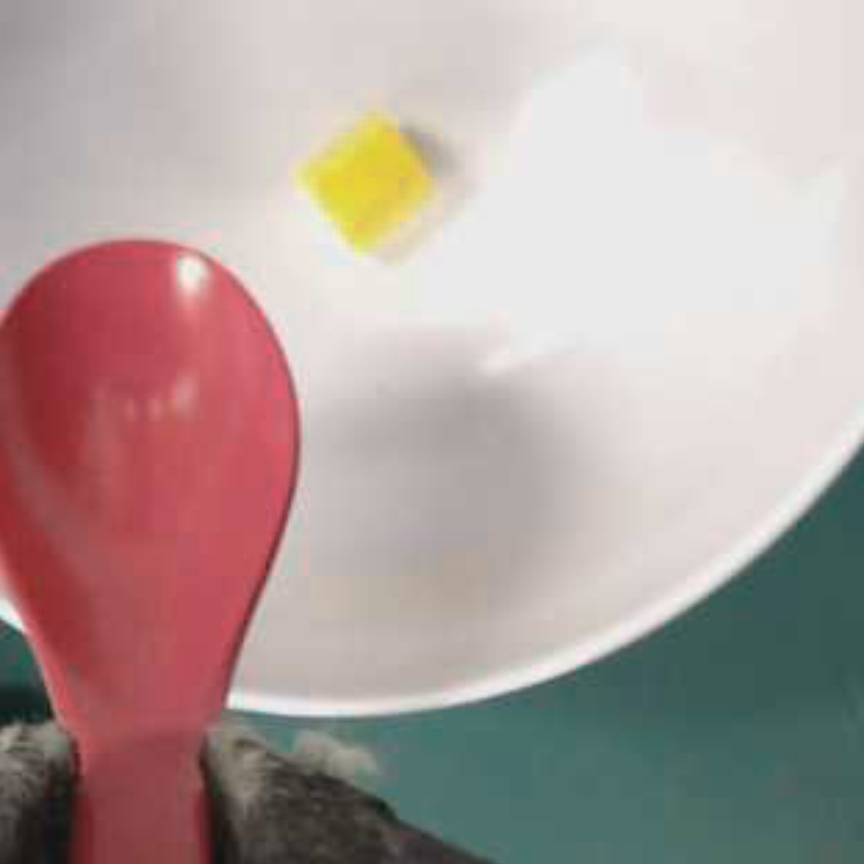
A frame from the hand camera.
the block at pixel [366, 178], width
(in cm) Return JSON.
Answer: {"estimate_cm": 1.6}
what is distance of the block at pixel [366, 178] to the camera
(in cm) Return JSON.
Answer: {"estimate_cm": 26.8}
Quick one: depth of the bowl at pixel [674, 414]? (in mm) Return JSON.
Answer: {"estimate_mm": 253}
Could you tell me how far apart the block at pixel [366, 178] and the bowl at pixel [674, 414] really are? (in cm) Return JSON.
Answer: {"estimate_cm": 5.8}
